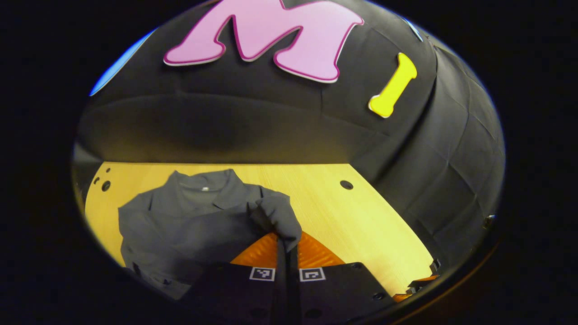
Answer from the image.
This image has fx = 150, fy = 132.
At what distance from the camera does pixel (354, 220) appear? 34.6 centimeters
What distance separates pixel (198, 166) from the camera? 38.4 centimeters
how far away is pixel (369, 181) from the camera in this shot 64.4 centimeters
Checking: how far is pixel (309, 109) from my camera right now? 32.0 centimeters
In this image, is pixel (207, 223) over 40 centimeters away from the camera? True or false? false
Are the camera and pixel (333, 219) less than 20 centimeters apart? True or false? false
